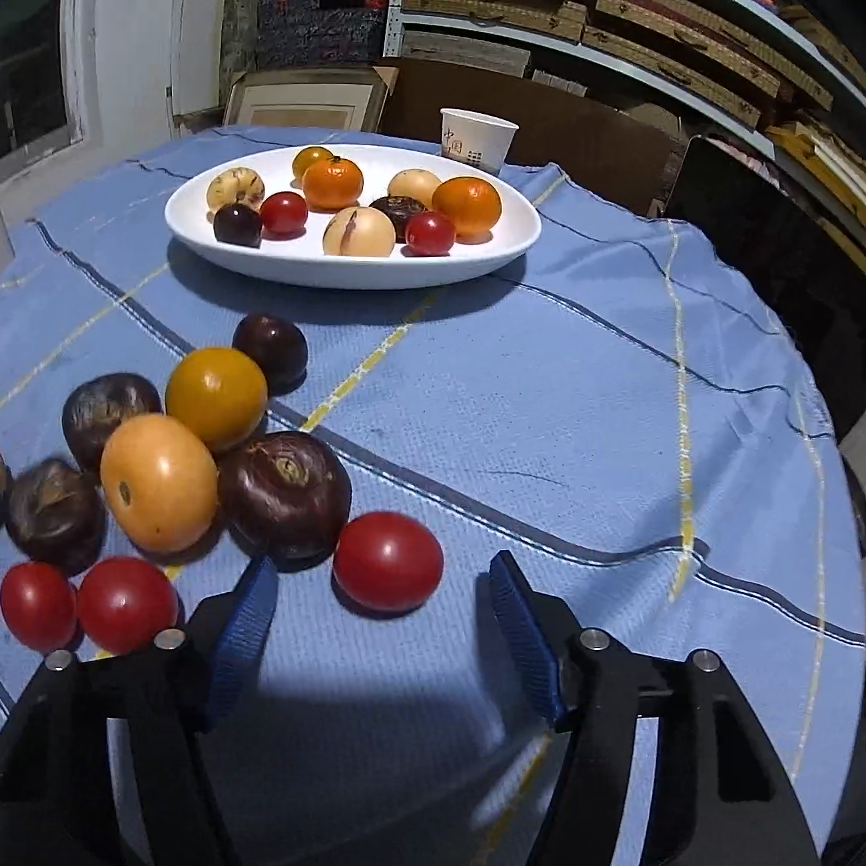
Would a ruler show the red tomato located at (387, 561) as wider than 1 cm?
yes
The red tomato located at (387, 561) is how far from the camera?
roughly 10.8 cm
